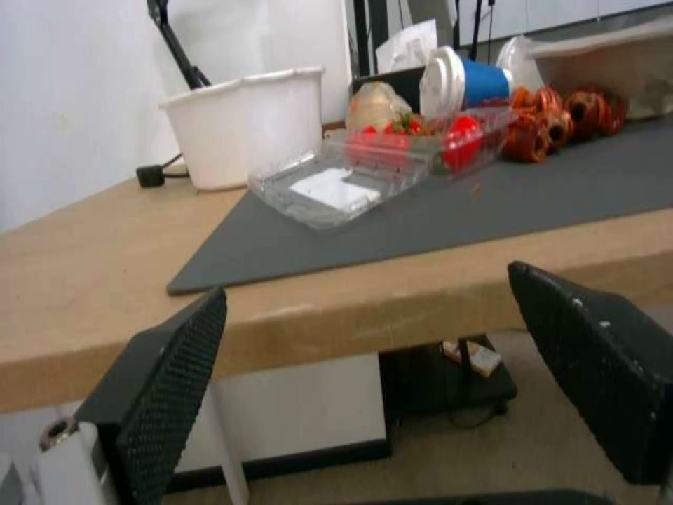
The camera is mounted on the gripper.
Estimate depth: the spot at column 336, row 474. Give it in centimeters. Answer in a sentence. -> Its depth is about 102.6cm.
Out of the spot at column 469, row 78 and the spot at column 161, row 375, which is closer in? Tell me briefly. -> Closer: the spot at column 161, row 375
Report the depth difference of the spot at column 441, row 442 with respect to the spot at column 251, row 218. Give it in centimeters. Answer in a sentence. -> It's 76.1cm deeper.
